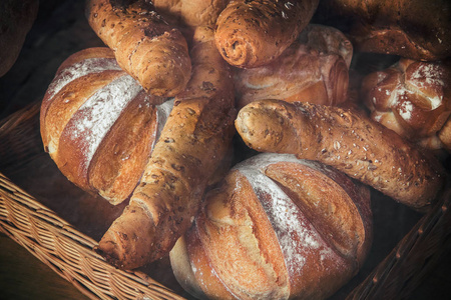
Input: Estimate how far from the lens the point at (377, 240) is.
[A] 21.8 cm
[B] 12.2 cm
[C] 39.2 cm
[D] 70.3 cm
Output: [D] 70.3 cm
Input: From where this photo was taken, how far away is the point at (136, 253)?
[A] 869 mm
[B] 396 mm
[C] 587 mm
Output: [C] 587 mm
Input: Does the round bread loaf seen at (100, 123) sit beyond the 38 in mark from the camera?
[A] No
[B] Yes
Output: [A] No
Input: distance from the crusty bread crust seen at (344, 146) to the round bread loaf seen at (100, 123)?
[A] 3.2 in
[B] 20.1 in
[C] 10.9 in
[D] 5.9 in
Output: [C] 10.9 in
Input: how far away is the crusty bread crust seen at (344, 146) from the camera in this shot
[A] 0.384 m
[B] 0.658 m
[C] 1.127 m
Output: [B] 0.658 m
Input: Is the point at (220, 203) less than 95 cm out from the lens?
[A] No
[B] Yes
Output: [B] Yes
